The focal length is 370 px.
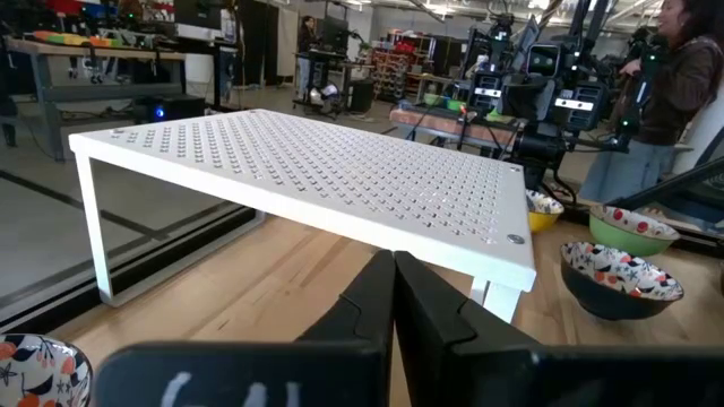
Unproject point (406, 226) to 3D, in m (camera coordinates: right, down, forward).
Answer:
(0.023, 0.011, 0.205)

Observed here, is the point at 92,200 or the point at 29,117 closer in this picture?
the point at 92,200

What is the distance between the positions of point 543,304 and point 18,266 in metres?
2.111

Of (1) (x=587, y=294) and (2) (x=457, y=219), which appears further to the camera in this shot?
(1) (x=587, y=294)

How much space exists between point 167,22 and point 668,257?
140.90 inches

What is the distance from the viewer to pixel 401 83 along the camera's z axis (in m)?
4.337

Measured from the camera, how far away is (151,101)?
3037 millimetres

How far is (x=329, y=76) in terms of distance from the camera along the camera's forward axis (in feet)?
13.891

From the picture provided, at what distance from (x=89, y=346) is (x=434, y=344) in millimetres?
334

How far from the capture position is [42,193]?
7.422 ft

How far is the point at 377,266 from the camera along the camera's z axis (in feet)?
0.306

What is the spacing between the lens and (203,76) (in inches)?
142.60

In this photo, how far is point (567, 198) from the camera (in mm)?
807

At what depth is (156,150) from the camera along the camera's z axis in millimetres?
263

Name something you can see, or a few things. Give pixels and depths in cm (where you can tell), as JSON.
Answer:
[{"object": "person", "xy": [669, 68]}, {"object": "rack", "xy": [338, 170], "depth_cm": 28.2}]

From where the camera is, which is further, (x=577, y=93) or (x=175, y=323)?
(x=577, y=93)

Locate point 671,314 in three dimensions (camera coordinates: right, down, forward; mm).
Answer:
(401, 141, 474)

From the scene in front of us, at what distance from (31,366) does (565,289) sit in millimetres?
548
